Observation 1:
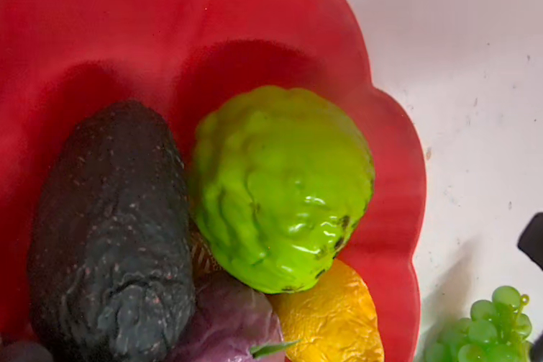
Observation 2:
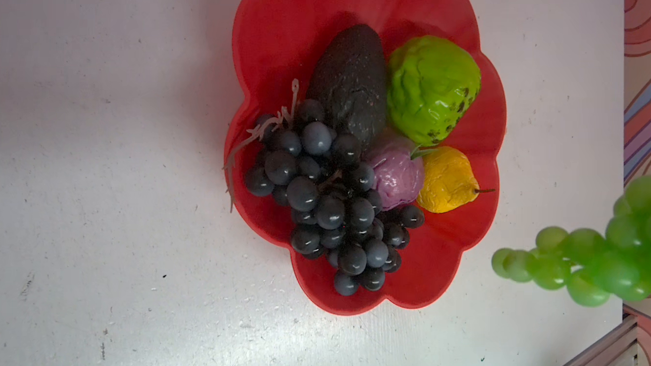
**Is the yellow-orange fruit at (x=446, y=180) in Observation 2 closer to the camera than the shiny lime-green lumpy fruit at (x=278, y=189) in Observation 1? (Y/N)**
N

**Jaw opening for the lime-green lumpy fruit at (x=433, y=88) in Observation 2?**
2.7 inches

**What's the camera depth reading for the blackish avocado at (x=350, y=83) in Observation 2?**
8.4 inches

